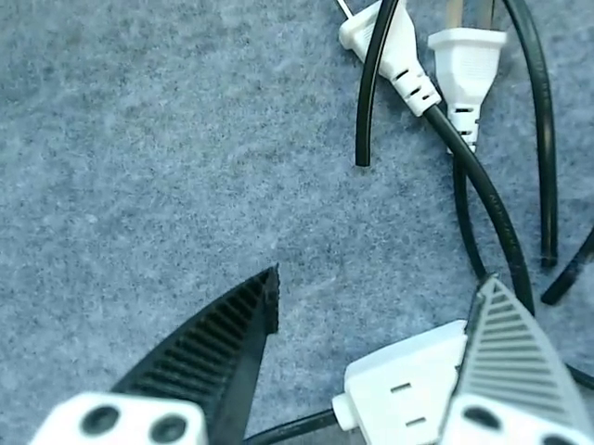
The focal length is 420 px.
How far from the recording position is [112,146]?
16.8cm

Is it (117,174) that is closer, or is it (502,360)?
(502,360)

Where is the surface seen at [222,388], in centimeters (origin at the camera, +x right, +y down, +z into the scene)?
(-1.5, 3.4, 8.7)

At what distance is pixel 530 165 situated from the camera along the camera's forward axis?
14.3 cm

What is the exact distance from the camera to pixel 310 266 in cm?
15.8

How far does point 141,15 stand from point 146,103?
0.033m

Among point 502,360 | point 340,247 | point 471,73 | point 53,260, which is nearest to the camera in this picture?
point 502,360

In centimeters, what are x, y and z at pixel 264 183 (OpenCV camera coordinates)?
(-1.2, -1.5, 15.9)

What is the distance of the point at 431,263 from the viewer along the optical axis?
0.496ft

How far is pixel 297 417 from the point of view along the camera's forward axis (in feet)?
0.534

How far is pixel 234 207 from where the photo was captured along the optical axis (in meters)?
0.161

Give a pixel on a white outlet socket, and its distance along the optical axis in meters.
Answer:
(404, 394), 0.138 meters

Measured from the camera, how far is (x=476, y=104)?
13.7 cm

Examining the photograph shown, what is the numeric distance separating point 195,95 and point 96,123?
0.043 meters

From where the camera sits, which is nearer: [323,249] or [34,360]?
[323,249]

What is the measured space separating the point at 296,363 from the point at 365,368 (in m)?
0.029

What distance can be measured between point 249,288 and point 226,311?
13mm

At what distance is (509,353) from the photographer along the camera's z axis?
0.091m
